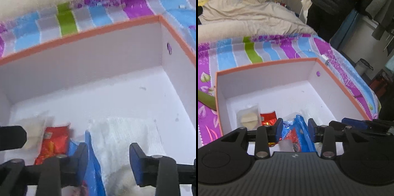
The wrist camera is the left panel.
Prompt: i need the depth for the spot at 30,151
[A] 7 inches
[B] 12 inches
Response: [B]

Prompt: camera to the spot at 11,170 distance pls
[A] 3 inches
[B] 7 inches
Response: [A]

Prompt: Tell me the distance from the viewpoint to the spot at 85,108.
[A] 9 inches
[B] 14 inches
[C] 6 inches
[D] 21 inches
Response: [B]

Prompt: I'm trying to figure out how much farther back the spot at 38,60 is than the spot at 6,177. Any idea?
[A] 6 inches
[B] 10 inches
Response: [B]

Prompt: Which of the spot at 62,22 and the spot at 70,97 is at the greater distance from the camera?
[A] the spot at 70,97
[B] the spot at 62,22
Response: [B]

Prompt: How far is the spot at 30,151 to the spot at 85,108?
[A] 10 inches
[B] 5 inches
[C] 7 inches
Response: [B]

